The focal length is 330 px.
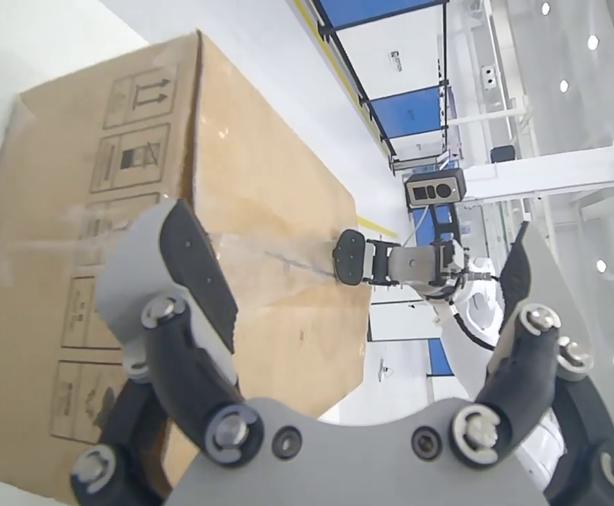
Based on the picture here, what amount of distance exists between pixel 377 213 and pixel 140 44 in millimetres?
3911

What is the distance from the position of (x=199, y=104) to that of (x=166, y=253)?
12.0 cm

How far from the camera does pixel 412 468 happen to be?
5.8cm

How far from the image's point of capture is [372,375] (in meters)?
3.527

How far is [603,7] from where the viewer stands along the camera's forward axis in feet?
10.877

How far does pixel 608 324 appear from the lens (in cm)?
470.6

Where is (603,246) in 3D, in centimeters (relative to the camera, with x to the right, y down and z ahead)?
(461.2, -4.7, 451.8)

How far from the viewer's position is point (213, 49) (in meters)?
0.192

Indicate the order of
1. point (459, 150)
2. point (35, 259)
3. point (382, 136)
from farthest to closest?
point (459, 150), point (382, 136), point (35, 259)

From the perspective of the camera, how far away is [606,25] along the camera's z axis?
335.2 centimetres

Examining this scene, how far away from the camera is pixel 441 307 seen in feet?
1.352

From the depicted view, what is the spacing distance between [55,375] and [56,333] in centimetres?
2.1

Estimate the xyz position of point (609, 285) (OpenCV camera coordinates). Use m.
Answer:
(4.680, 0.565, 4.540)

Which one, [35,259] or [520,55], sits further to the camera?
[520,55]

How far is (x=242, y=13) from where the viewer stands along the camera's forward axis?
161.7cm

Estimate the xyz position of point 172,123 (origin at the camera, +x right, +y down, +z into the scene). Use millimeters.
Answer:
(-73, -70, 181)

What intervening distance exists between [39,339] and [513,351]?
23.3cm

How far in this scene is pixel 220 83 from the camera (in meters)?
0.198

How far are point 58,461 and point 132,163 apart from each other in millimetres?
155

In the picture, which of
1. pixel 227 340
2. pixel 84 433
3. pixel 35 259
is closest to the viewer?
pixel 227 340

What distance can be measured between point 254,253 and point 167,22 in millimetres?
1399

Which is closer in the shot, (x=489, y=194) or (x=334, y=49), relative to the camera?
(x=334, y=49)
